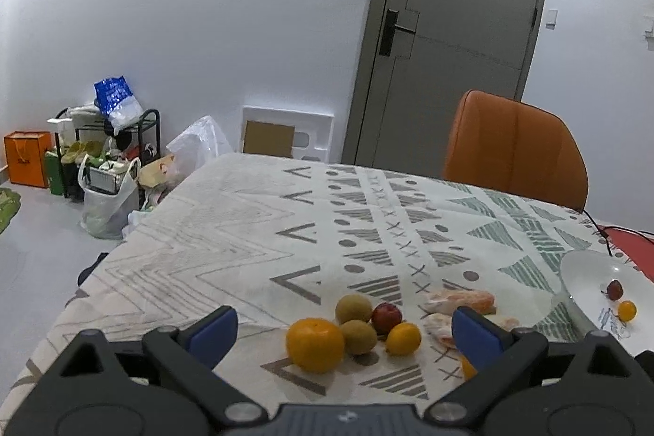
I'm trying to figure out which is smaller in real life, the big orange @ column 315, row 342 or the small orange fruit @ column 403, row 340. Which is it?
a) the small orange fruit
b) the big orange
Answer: a
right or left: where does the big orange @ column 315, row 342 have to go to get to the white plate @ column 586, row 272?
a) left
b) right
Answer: b
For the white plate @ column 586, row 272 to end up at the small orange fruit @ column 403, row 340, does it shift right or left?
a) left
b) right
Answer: a
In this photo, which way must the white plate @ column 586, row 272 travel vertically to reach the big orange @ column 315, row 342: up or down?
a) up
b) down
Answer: b
